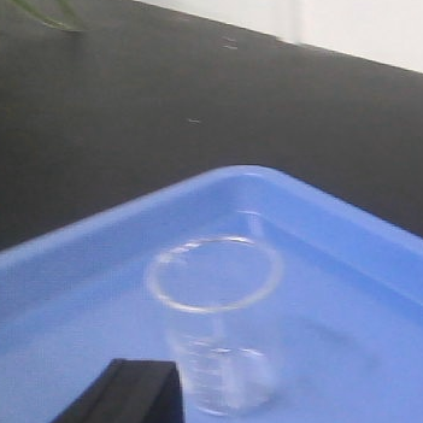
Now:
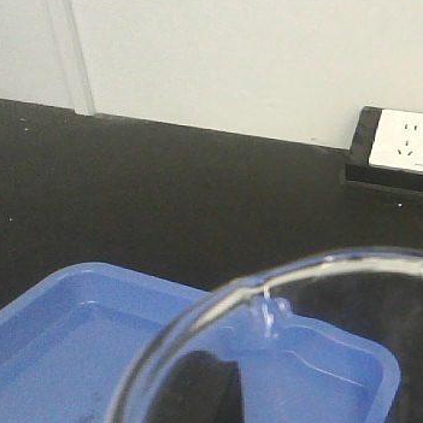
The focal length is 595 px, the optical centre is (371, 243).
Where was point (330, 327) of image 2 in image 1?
moved
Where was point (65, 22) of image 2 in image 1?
out of view
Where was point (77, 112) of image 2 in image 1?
[282, 40]
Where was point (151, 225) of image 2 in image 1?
[334, 151]
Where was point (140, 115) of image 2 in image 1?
[344, 50]
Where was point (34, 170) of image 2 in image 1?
[227, 83]
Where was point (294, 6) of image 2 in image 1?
out of view
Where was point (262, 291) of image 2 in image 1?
moved
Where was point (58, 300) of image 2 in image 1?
[217, 202]
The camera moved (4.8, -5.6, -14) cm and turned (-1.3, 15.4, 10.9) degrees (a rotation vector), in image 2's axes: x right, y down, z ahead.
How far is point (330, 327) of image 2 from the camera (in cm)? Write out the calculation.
Same point in image 1: it moved, so can't triangulate
Depth ~ 11.6 cm
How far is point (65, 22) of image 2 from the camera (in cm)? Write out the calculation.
Same point in image 1: out of view, so can't triangulate
Depth ~ 85.0 cm
